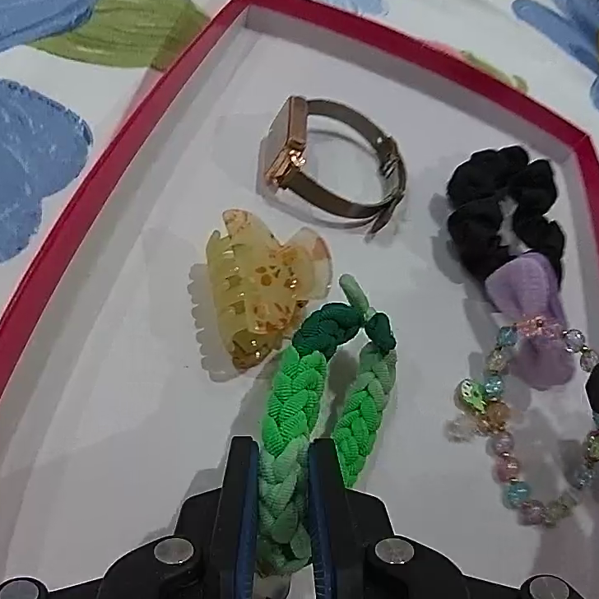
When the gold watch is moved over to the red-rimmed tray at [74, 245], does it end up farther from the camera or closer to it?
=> Closer
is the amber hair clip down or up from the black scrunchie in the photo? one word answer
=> Down
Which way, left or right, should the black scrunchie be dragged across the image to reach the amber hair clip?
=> Left
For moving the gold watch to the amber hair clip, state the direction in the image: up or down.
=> Down
